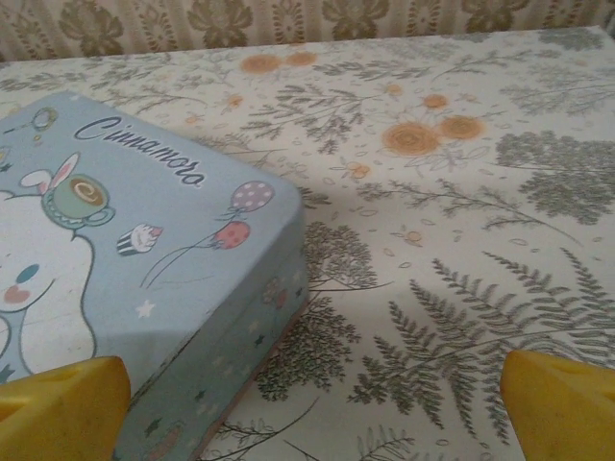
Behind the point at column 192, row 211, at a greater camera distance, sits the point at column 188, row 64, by 9.4 inches.
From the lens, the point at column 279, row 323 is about 6.8 inches away.
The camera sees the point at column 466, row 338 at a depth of 7.1 inches.
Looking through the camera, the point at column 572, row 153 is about 10.2 inches away.
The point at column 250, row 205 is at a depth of 5.6 inches.
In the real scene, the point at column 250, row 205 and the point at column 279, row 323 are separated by 2.4 inches, point to point.
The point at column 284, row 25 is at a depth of 15.7 inches.
